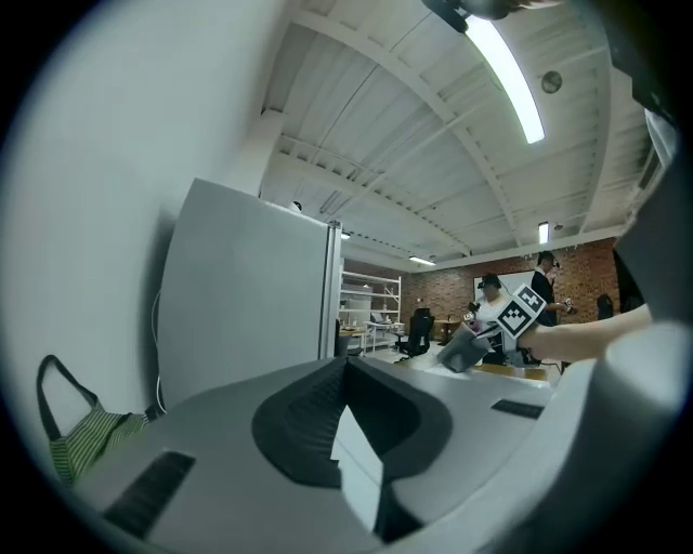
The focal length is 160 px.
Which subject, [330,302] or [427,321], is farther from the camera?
[427,321]

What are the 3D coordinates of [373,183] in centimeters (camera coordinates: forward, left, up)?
(200.4, -36.2, 120.2)

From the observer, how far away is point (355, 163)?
1951 mm

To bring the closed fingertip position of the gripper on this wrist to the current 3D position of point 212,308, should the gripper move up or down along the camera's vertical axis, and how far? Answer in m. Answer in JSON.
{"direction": "down", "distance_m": 0.044}

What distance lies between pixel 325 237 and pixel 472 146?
6.435 feet

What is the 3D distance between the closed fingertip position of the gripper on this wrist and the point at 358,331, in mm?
2583

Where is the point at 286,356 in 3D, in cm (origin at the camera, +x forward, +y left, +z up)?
(47.7, 19.4, -27.3)

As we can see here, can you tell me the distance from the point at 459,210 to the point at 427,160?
1.496 meters

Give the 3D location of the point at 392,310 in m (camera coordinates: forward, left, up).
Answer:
(4.738, -1.404, -1.127)

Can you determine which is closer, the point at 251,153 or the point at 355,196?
the point at 251,153

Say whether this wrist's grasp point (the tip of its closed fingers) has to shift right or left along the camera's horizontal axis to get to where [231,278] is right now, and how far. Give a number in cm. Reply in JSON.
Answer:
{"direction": "left", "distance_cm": 32.9}

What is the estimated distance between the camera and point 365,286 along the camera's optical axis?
14.532 feet

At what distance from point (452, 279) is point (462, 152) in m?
3.907

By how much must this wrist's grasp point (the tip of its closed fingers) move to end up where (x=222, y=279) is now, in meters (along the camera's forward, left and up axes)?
(0.274, 0.347, 0.034)

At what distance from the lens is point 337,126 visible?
141.0 centimetres

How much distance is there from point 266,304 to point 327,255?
0.282m

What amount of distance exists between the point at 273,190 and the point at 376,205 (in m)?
1.825

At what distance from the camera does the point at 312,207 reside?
3.088 metres

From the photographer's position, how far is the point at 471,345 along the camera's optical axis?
0.328 metres

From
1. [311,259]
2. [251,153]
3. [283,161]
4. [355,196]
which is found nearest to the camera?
[311,259]

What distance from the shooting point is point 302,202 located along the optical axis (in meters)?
2.947

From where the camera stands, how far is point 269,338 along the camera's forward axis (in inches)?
17.77

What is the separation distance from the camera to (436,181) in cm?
207.7

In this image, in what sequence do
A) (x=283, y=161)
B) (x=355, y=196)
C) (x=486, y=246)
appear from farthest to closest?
(x=486, y=246), (x=355, y=196), (x=283, y=161)

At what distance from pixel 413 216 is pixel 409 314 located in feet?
10.766

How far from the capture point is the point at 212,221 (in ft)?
1.216
